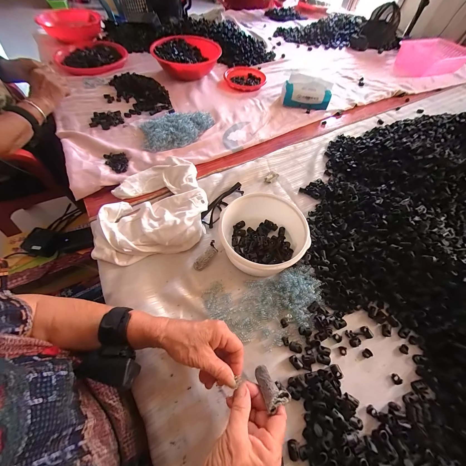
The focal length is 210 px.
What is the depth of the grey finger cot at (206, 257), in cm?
41.6
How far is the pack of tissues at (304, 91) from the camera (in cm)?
72.0
